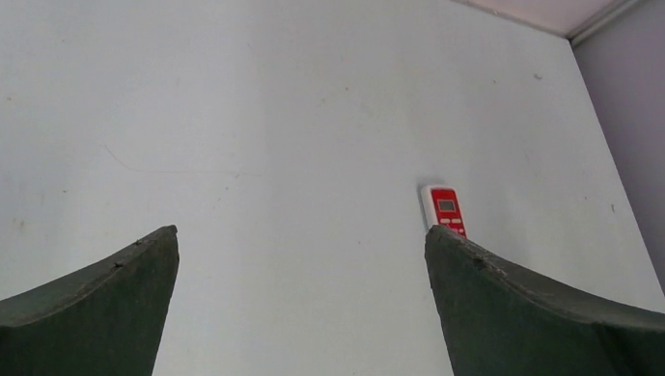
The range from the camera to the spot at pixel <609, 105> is 89.2 centimeters.
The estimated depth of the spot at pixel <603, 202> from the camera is 75.5 centimeters.
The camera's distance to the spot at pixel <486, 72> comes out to 74.3 centimeters.
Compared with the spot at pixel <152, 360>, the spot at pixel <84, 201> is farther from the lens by 25.1 centimeters.
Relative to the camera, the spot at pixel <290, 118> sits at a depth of 51.8 centimeters.
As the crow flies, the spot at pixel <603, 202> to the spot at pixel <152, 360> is 82.4 centimeters.
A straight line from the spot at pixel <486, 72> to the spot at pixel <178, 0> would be 52.2 centimeters long.
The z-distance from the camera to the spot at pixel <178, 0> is 50.6 centimeters.
